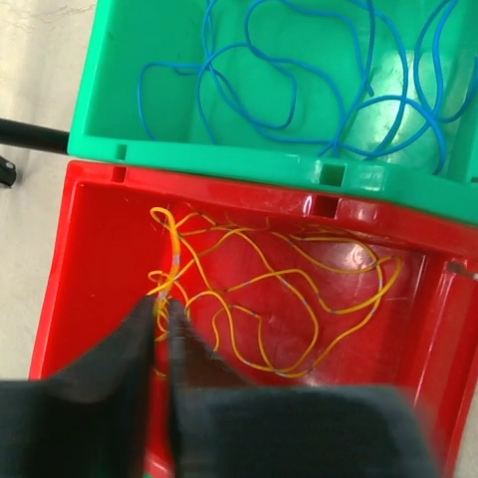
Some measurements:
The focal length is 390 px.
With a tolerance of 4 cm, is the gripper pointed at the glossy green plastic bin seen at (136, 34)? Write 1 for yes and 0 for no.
0
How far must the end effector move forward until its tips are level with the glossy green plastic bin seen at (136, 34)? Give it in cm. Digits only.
12.4
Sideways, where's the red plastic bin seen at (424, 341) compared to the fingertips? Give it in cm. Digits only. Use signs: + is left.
-9.3
